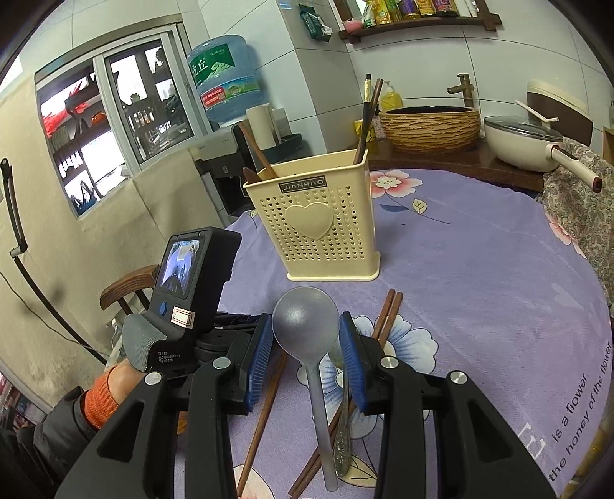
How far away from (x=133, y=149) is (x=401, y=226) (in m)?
1.079

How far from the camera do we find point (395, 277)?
0.960 feet

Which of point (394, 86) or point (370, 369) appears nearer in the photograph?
point (370, 369)

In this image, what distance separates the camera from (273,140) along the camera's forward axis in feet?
2.515

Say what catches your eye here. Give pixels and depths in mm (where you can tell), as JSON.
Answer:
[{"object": "holder", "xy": [319, 214], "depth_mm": 259}, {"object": "grey plastic spoon", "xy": [321, 403], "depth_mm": 108}, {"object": "wooden chair", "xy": [126, 288], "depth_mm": 516}, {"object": "lidded pan", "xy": [530, 142]}, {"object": "woven basin", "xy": [429, 126], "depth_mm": 549}]

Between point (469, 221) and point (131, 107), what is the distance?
1358 mm

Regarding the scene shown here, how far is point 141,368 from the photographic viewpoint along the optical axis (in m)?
0.107

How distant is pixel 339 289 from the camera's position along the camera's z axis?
1.007ft

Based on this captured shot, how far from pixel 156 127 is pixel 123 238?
0.563 m

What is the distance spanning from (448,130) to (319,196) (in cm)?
59.3

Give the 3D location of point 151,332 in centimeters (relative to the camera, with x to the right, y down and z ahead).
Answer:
(-10.0, 4.8, 12.3)

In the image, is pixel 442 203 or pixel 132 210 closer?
pixel 442 203

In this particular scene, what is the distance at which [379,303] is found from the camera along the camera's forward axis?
0.268 metres

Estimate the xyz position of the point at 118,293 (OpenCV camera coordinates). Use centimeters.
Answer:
(-53.8, 10.0, 51.2)

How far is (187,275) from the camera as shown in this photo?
0.498ft

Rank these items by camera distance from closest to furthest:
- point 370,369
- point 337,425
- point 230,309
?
point 370,369, point 337,425, point 230,309

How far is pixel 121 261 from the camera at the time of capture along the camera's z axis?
79.8 centimetres

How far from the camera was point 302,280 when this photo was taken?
1.119 ft
